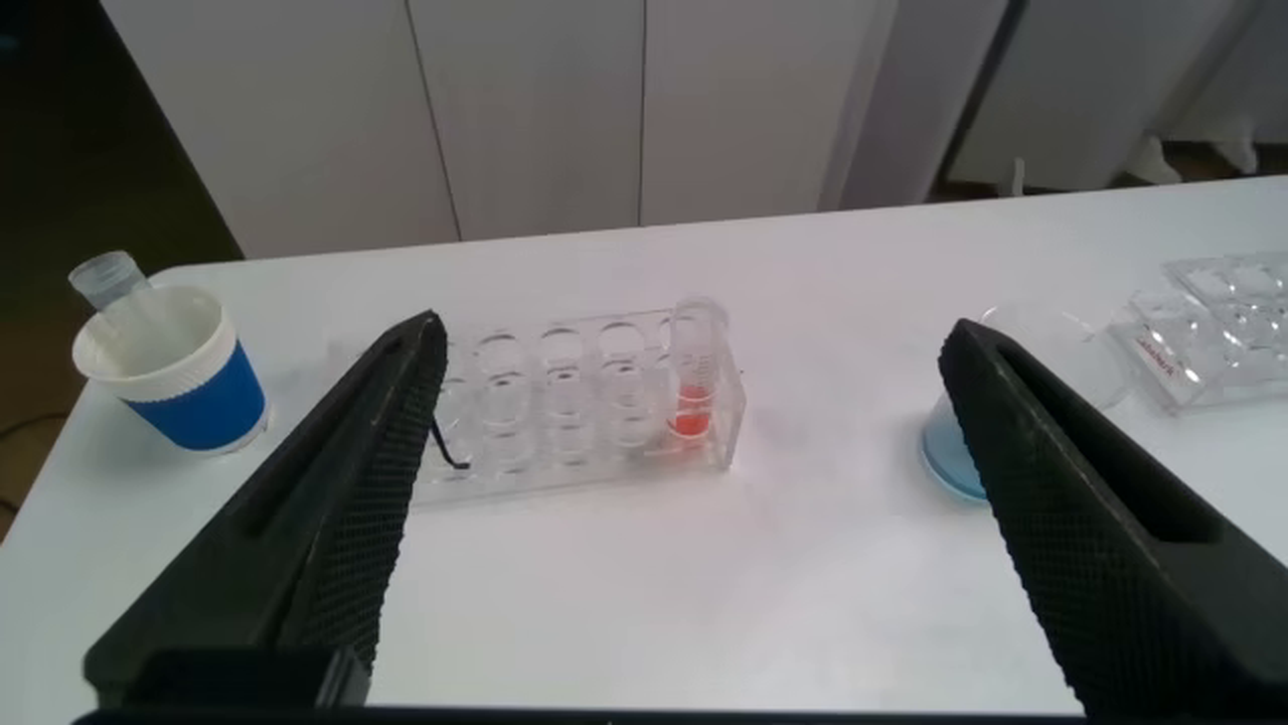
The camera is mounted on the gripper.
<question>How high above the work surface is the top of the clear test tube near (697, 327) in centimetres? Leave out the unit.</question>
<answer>12.1</answer>
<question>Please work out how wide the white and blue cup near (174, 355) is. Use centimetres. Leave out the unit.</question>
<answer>7.5</answer>
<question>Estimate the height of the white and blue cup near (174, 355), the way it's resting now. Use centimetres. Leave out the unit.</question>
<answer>8.9</answer>
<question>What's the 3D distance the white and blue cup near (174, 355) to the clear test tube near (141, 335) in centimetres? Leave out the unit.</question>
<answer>1.9</answer>
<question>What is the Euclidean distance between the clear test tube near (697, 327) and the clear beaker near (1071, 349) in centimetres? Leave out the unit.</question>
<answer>20.8</answer>
